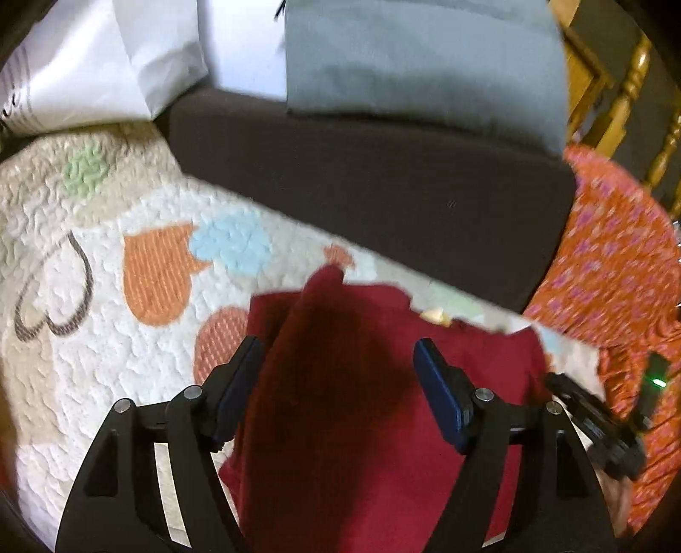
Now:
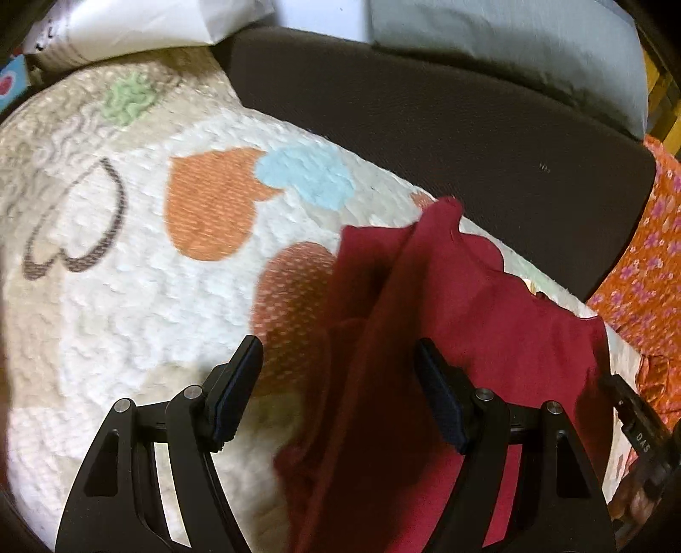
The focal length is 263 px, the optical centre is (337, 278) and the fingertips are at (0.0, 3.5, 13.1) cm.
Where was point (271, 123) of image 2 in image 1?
[204, 193]
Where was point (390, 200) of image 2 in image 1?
[303, 259]
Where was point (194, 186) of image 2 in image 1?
[144, 263]
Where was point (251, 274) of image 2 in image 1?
[191, 334]
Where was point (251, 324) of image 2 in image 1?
[194, 373]
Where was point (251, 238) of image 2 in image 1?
[188, 306]
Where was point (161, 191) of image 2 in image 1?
[119, 268]
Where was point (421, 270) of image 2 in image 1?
[318, 322]
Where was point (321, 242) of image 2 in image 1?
[242, 305]
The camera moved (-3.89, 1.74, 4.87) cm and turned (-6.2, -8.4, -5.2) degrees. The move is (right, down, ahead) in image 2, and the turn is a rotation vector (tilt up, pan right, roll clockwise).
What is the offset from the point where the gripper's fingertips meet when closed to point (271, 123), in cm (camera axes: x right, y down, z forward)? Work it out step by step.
Same point in image 1: (204, 193)
Lens distortion: too large to triangulate
Estimated depth ≈ 23.4 cm
Right of the camera ≈ -6.8 cm
Down from the camera ≈ -16.2 cm
From the fingertips = (right, down, depth) − fingertips = (-6.8, -16.2, 23.4) − (0.0, 3.5, 13.1) = (-6.8, -19.7, 10.3) cm
Between the fingers? no
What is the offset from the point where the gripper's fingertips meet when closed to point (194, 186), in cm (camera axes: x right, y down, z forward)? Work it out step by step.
Same point in image 1: (144, 263)
Lens distortion: too large to triangulate
Estimated depth ≈ 16.5 cm
Right of the camera ≈ -10.5 cm
Down from the camera ≈ -6.8 cm
From the fingertips = (right, down, depth) − fingertips = (-10.5, -6.8, 16.5) − (0.0, 3.5, 13.1) = (-10.5, -10.3, 3.4) cm
Between the fingers? no
